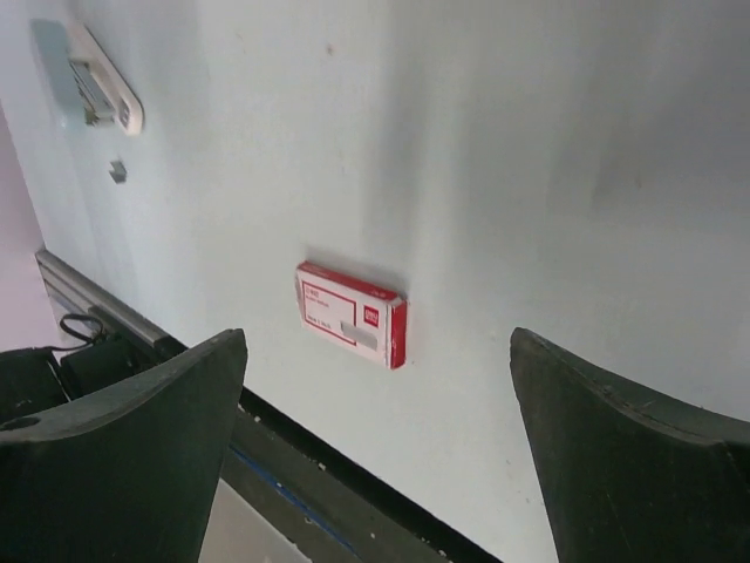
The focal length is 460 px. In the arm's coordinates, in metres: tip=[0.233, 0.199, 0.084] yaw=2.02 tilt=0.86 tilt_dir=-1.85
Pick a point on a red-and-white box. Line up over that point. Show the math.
Red-and-white box: pixel (355, 313)
Spot straight below the gripper: (478, 282)
Offset right in the image ~ -0.063 m
Offset up in the image ~ -0.030 m
Image right, in the arm's axes = (cos(yaw), sin(yaw)) = (cos(2.02), sin(2.02)) = (-0.434, 0.901)
Image up, in the arm's axes = (-sin(yaw), cos(yaw)) = (-0.901, -0.434)
Move = offset right * image right + offset up * image up = -0.063 * (-0.434, 0.901) + (-0.030) * (-0.901, -0.434) = (0.054, -0.044) m
Goal = tip + move = (0.233, 0.199) + (0.054, -0.044) = (0.287, 0.155) m
Length of the move = sqrt(0.054**2 + (-0.044)**2) = 0.070 m
Lined up already (within 0.02 m)? 0.070 >= 0.02, so no
